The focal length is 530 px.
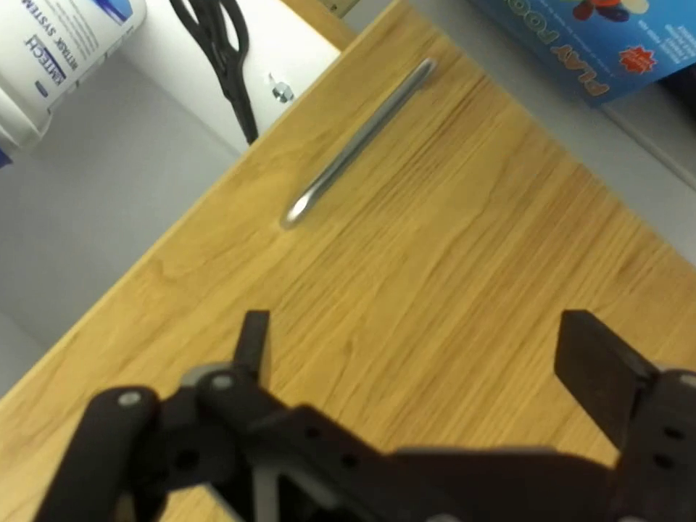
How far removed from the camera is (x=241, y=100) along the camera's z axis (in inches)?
18.26

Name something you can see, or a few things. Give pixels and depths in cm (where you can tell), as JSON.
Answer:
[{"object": "metal bar handle", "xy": [362, 141]}, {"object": "wooden cabinet door", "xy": [391, 239], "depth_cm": 28.4}]

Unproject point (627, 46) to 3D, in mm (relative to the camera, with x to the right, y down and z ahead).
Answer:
(298, -230, 597)

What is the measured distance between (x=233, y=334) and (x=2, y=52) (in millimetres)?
287

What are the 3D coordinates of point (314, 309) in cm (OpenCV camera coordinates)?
(-1.7, 2.4, 26.9)

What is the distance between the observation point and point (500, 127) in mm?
308

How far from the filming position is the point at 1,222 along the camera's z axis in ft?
1.80

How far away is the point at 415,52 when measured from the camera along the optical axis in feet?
0.99

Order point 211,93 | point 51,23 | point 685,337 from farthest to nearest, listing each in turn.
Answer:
1. point 211,93
2. point 51,23
3. point 685,337

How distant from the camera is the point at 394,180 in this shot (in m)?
0.29

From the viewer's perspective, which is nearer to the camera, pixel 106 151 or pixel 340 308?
pixel 340 308

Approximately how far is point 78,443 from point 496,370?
23.1 centimetres

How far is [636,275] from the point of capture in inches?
12.20

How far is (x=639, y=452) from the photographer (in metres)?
0.09

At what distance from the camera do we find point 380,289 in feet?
0.91

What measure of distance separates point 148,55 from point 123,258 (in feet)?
0.71

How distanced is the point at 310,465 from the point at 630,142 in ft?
2.67

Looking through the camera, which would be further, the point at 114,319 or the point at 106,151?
the point at 106,151
